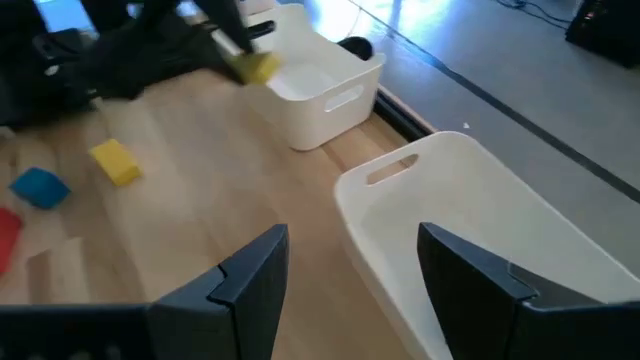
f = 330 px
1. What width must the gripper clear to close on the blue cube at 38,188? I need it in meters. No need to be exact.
about 0.04 meters
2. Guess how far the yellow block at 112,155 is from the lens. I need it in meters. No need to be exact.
about 0.37 meters
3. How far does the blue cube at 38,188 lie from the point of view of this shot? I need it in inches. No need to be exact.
about 13 inches
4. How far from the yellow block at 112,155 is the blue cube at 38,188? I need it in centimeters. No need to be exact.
about 7 centimeters
